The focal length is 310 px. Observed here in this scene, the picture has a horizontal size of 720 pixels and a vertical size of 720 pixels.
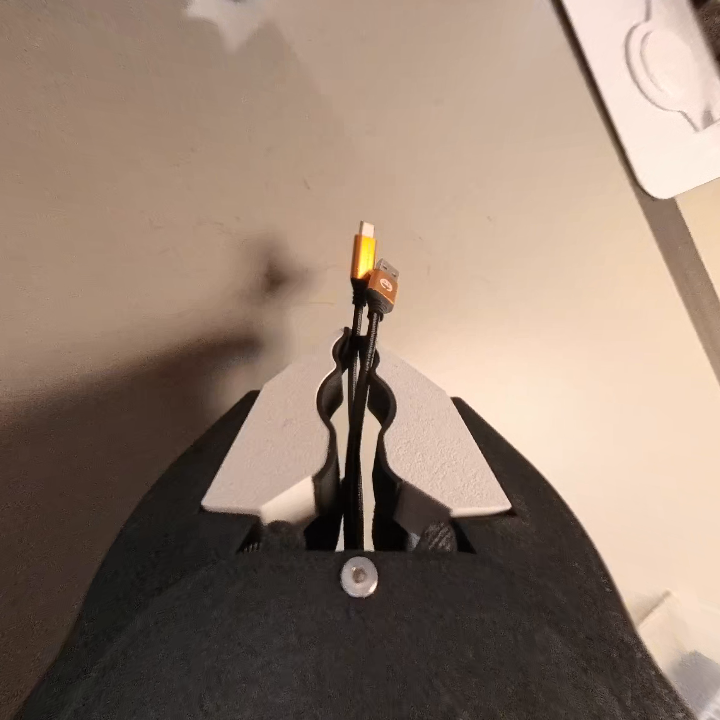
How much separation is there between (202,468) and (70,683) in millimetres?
35

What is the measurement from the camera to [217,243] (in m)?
0.180

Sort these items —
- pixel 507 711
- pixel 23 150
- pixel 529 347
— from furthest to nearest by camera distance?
1. pixel 529 347
2. pixel 23 150
3. pixel 507 711

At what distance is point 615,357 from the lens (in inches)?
9.87

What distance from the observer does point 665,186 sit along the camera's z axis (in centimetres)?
28.1

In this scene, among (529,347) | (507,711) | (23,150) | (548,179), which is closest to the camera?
(507,711)

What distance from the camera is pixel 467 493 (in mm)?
68

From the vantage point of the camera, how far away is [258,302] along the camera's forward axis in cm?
18.3

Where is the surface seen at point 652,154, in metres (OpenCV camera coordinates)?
(0.260, -0.183, 0.280)

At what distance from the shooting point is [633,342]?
25.7 centimetres

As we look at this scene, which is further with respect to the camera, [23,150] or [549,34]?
[549,34]

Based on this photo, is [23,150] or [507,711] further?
[23,150]

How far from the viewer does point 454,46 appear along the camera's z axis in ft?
0.786

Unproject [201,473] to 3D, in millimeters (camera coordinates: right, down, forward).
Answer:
(-36, 26, 71)

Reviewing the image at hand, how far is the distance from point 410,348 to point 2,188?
0.230 m

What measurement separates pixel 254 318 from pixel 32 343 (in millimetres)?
105

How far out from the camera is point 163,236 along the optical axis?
173 mm

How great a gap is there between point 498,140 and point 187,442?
30.1 cm

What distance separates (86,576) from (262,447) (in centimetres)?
15.2

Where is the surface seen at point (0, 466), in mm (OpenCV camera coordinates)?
(-167, 50, 144)

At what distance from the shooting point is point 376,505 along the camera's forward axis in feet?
0.610

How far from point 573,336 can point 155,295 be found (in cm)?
28.6

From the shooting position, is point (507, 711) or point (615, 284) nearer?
point (507, 711)
